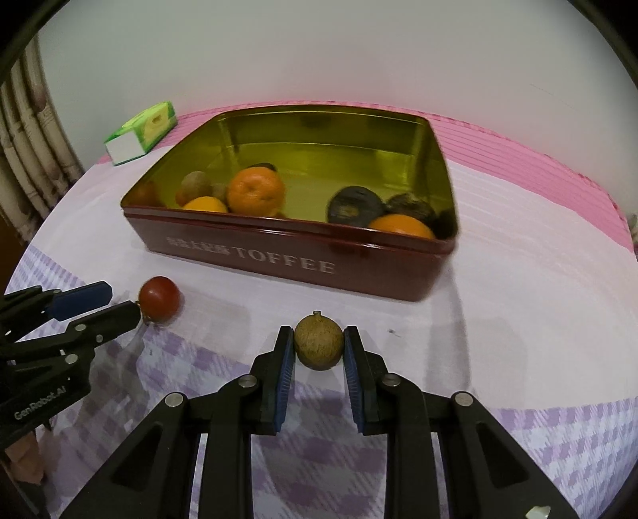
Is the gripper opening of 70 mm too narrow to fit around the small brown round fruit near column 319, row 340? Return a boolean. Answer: false
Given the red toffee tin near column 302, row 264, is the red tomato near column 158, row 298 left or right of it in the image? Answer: left
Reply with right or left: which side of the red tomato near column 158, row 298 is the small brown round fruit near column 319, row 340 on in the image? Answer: right
